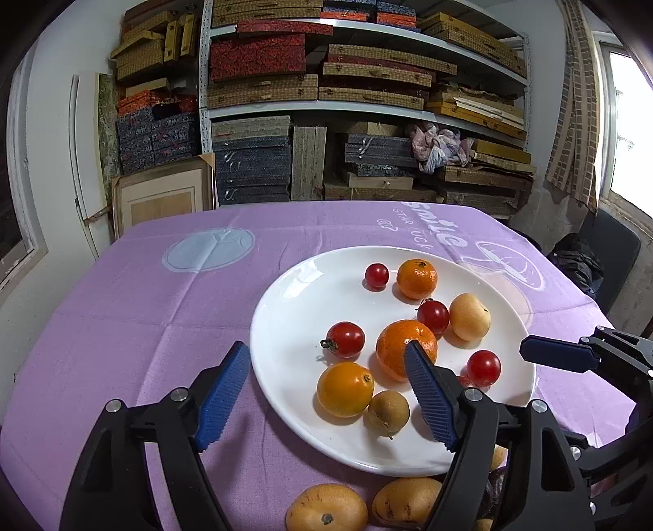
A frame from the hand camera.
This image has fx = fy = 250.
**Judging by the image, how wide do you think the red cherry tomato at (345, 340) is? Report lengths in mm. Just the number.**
31

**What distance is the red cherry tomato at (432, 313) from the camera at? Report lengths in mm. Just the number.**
215

